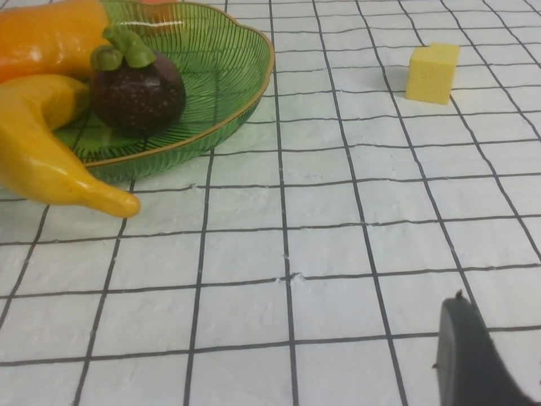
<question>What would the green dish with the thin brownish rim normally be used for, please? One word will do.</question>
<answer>Serving</answer>
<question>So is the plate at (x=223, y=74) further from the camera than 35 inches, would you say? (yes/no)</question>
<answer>No</answer>
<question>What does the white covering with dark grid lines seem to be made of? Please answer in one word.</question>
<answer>Fabric</answer>
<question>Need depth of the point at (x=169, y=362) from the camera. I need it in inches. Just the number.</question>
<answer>9.9</answer>
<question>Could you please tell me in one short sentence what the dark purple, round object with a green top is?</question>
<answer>It looks like a mangosteen, probably an artificial one.</answer>
